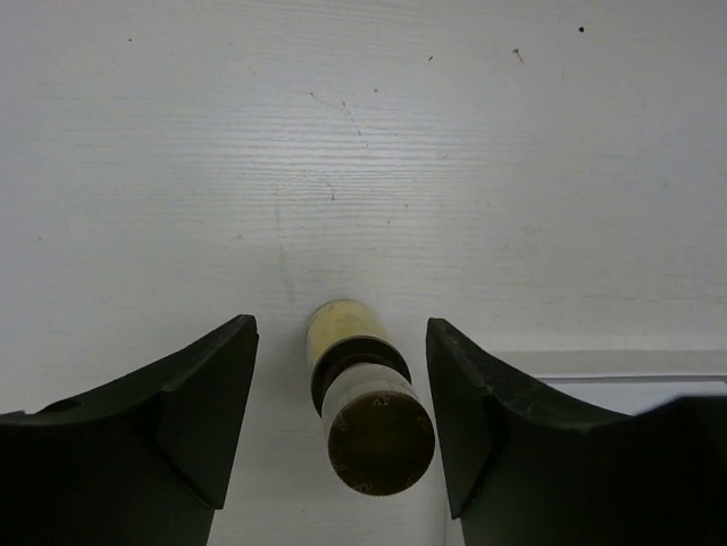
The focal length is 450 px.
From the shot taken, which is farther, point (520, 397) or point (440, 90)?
point (440, 90)

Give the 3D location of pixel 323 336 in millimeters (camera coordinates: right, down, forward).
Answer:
(-14, 25, 193)

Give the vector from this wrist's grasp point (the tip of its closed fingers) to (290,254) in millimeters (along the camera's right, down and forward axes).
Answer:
(-32, -30, 108)

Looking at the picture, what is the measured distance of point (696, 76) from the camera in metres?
0.277

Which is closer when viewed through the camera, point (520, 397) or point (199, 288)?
point (520, 397)

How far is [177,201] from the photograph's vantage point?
0.250 meters

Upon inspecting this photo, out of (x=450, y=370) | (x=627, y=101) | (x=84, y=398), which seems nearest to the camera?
(x=84, y=398)

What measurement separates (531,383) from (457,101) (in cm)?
21.6

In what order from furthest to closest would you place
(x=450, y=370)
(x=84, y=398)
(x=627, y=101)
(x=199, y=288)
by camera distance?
(x=627, y=101)
(x=199, y=288)
(x=450, y=370)
(x=84, y=398)

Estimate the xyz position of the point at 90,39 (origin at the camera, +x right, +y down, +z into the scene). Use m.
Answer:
(-0.145, -0.130, 0.242)

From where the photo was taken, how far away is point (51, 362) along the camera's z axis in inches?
9.71

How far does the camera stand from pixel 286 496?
0.263 m

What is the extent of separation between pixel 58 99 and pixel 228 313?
0.149m

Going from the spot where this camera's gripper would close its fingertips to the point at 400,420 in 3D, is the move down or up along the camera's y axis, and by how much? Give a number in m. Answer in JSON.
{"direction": "down", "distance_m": 0.019}

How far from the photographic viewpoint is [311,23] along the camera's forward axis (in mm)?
253

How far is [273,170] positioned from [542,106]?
0.546 feet

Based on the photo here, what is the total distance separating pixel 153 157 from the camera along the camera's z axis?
24.8 centimetres

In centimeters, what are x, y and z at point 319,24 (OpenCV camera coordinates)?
(-2.0, -14.5, 25.3)

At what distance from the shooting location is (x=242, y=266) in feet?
0.836

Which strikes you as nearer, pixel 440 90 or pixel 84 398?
pixel 84 398

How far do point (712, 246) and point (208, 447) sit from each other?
0.324 m

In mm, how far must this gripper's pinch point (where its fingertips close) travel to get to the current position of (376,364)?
18

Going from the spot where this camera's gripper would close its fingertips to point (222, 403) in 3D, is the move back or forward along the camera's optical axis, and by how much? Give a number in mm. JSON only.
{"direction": "back", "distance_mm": 33}

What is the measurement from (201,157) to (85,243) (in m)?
0.080

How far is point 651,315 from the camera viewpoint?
0.281m

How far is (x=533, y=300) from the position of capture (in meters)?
0.273

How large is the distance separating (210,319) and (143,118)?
0.386ft
